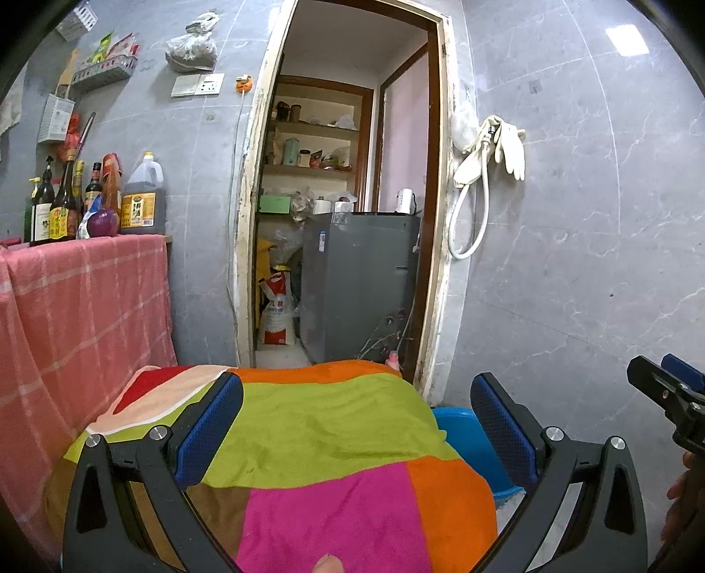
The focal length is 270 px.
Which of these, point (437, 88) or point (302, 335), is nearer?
point (437, 88)

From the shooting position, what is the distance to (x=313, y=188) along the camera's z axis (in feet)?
6.613

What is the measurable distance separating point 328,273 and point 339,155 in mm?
1305

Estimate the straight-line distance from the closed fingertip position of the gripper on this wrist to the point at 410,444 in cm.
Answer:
20.9

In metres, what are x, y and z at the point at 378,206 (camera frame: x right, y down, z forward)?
(0.182, -0.667, 1.927)

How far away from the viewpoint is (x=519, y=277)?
770 millimetres

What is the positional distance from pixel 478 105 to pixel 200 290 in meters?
1.270

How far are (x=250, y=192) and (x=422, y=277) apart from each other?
72.6 cm

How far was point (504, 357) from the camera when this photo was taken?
2.695 ft

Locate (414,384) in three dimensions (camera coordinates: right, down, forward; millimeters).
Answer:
(265, 386, 1130)

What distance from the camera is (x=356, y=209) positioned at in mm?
2046

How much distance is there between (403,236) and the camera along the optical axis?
131.5cm

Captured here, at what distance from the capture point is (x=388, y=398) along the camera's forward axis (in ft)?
1.254

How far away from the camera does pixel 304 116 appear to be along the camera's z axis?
1.839m

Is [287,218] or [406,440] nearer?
[406,440]

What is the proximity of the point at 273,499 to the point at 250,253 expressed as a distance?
0.702m

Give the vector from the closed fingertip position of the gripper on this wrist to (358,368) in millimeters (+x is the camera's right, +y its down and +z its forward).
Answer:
(9, 96, 352)

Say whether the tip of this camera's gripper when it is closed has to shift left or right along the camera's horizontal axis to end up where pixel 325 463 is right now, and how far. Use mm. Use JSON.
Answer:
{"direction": "left", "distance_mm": 32}

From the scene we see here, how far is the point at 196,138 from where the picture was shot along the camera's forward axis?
60.3 centimetres

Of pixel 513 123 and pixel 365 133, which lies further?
pixel 365 133

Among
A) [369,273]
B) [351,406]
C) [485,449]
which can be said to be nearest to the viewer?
[351,406]

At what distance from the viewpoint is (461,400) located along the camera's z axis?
102.1 cm

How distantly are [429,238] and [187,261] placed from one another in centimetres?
87.0

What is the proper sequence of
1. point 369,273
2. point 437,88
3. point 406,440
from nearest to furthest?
point 406,440, point 437,88, point 369,273

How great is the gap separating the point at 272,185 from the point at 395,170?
94.4 centimetres

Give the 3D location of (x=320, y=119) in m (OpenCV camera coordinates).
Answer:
(-0.282, -1.473, 1.884)

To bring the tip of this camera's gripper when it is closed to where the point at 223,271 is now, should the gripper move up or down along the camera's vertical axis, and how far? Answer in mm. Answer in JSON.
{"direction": "up", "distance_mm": 111}
